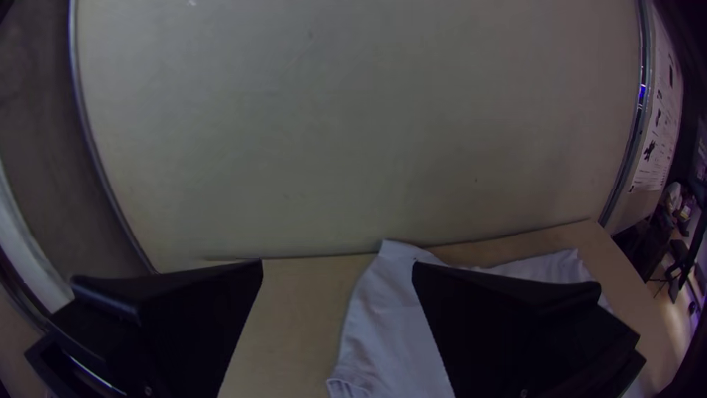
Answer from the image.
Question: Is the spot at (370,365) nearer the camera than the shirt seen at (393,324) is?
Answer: yes

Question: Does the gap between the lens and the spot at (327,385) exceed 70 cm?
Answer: no

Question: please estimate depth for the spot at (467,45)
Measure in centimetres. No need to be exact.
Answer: 31 cm

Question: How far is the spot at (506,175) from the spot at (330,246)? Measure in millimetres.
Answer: 399 mm

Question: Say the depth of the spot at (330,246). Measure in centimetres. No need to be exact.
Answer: 51 cm

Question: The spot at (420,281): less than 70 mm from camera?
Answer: no

